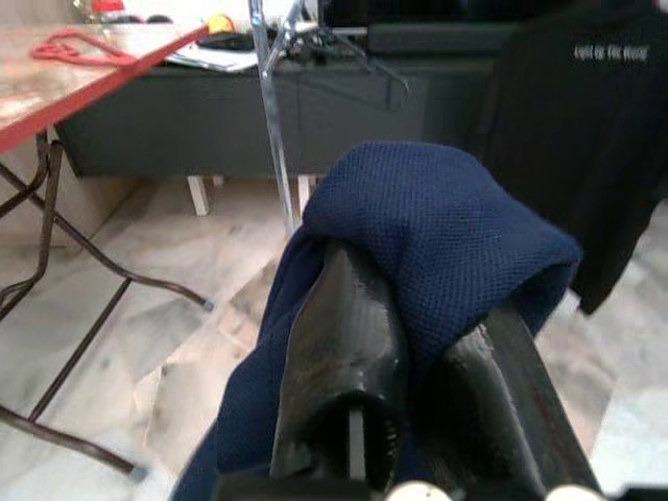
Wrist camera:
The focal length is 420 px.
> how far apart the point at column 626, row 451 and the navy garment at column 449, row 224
The point at column 626, row 451 and the navy garment at column 449, row 224 are 1064 mm apart.
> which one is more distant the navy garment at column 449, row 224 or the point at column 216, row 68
Of the navy garment at column 449, row 224 and the point at column 216, row 68, the more distant from the viewpoint is the point at column 216, row 68.
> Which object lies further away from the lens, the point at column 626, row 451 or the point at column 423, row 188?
Seen from the camera, of the point at column 626, row 451 and the point at column 423, row 188 the further one is the point at column 626, row 451.
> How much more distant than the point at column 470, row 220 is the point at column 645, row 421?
The front-to-back separation from the point at column 470, row 220 back to the point at column 645, row 421 is 831 mm.
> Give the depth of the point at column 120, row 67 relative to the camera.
The distance between the lens and the point at column 120, row 67 is 559 mm.
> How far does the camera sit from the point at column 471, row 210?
In this image, the depth of the point at column 471, row 210 is roughly 65 mm.
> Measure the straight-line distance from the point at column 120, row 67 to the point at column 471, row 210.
The distance from the point at column 120, row 67 to the point at column 471, row 210 is 626 mm.
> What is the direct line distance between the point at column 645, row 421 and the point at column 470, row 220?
The Euclidean distance from the point at column 645, row 421 to the point at column 470, row 220 measures 1124 mm.
